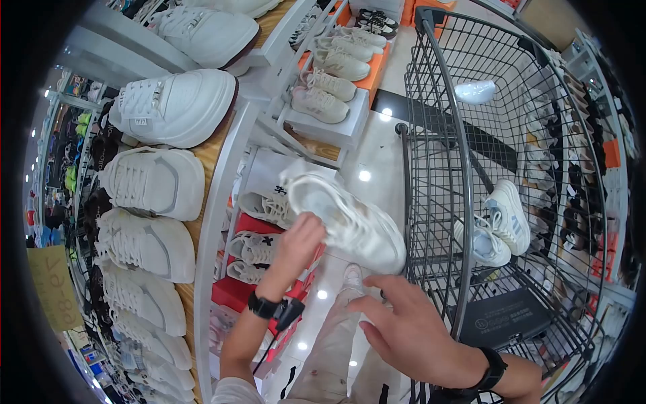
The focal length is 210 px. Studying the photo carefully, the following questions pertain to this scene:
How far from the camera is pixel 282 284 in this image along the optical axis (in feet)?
1.034

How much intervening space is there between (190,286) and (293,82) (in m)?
0.806

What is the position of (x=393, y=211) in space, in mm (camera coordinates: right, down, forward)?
(292, 2, 967)

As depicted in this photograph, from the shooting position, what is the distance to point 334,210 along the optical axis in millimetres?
371

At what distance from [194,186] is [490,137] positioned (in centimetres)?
128.7

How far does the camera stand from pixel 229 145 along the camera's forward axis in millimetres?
226

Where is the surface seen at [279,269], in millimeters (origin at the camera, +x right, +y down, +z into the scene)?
(-85, 94, 318)

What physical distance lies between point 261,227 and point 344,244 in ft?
1.365

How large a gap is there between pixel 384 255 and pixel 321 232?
0.119 metres

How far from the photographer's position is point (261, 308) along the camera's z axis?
29.8 centimetres

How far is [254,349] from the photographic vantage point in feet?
0.979

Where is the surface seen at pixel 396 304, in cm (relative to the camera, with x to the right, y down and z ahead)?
(6.1, 8.9, 17.8)

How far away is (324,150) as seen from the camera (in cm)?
97.3

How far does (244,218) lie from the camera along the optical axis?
25.43 inches

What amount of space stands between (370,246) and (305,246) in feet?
0.363

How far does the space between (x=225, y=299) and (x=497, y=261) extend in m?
0.876

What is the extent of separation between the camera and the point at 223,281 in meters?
0.655

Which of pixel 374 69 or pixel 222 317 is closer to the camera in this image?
pixel 222 317

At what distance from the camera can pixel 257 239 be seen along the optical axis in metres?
0.614
